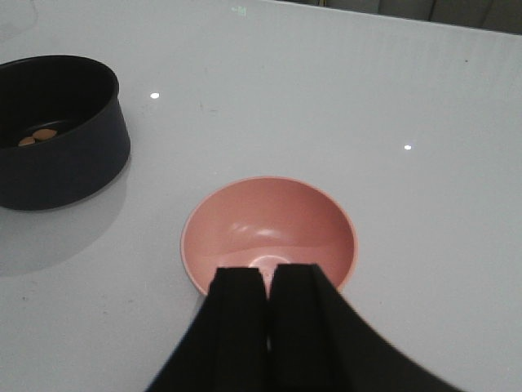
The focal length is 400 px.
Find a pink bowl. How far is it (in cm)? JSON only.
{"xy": [259, 222], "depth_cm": 39.4}
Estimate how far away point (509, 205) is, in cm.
41.9
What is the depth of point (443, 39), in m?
0.678
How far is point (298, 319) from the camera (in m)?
0.090
